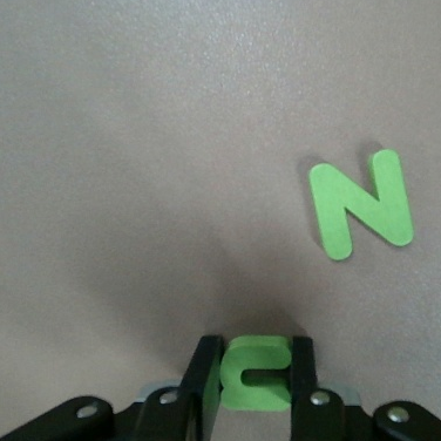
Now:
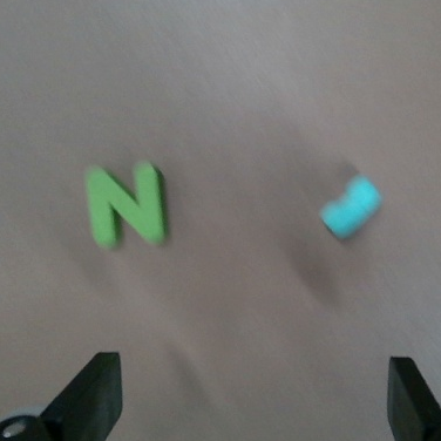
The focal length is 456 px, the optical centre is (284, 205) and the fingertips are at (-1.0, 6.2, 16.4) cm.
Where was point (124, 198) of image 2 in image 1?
[360, 194]
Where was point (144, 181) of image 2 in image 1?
[387, 170]
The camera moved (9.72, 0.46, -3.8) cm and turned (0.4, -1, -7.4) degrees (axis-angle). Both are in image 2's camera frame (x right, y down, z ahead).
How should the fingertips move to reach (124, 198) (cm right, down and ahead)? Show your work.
Same point in image 1: (360, 194)
Lens distortion: small
Without the rotation = (360, 194) rotated by (-0.4, 1, 7.4) degrees = (369, 208)
Disparity in x = 369 - 124 = 245 px
Pixels from centre = 369 - 284 = 85 px
Depth = (focal length * move right - pixels from centre * move ahead) / disparity = (456 * 9.72 - 85 * (-3.8)) / 245 = (4432.32 - (-323)) / 245 = 4755.32 / 245 = 19.4 cm
Right of the camera = (x - centre x) * depth / focal length = (124 - 284) * 19.4 / 456 = -6.8 cm
Down from the camera = (y - centre y) * depth / focal length = (198 - 205) * 19.4 / 456 = -0.3 cm
From the fingertips = (right, down, depth) - fingertips = (-6.8, -0.3, 19.4) - (-1.0, 6.2, 16.4) = (-5.8, -6.5, 3.0) cm
Would the fingertips close on that exact spot? no
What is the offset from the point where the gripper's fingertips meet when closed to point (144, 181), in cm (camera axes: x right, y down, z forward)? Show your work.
Same point in image 1: (387, 170)
Lens distortion: small
Without the rotation = (387, 170) rotated by (-0.4, 1, 7.4) degrees = (399, 187)
Disparity in x = 399 - 144 = 255 px
Pixels from centre = 399 - 284 = 115 px
Depth = (focal length * move right - pixels from centre * move ahead) / disparity = (456 * 9.72 - 115 * (-3.8)) / 255 = (4432.32 - (-437)) / 255 = 4869.32 / 255 = 19.1 cm
Right of the camera = (x - centre x) * depth / focal length = (144 - 284) * 19.1 / 456 = -5.9 cm
Down from the camera = (y - centre y) * depth / focal length = (181 - 205) * 19.1 / 456 = -1.0 cm
From the fingertips = (right, down, depth) - fingertips = (-5.9, -1.0, 19.1) - (-1.0, 6.2, 16.4) = (-4.9, -7.2, 2.7) cm
Would the fingertips close on that exact spot? no
